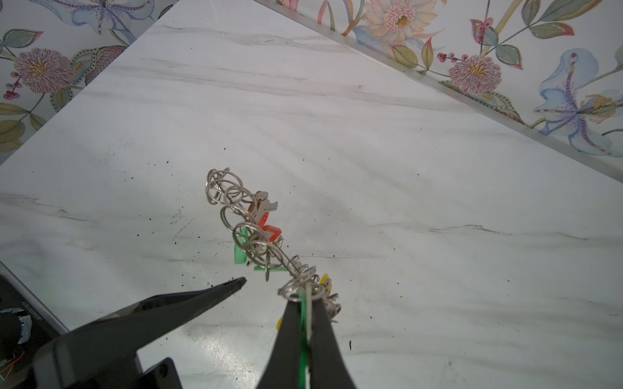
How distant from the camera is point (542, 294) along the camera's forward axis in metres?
0.347

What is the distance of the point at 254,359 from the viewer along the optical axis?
1.060 ft

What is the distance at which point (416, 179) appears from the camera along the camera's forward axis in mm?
406

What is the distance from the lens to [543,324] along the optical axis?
0.334 m

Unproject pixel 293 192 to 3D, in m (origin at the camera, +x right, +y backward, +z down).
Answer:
(-0.017, -0.401, 0.014)

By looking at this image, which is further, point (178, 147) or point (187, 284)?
point (178, 147)

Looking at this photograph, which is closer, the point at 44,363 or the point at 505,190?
the point at 44,363

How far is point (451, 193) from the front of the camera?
1.306 feet

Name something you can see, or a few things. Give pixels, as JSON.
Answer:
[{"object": "green tag", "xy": [304, 336]}]

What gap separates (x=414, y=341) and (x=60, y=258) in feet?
1.935

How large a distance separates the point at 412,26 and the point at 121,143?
62.1 cm

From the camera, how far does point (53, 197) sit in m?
0.399

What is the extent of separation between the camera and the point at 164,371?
142 millimetres

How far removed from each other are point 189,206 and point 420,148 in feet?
1.474

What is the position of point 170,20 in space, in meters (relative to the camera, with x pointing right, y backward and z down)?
(-0.324, -0.533, -0.375)

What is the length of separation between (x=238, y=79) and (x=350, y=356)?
52.6 centimetres

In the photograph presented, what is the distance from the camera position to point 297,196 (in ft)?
1.308

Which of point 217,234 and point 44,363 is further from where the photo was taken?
point 217,234
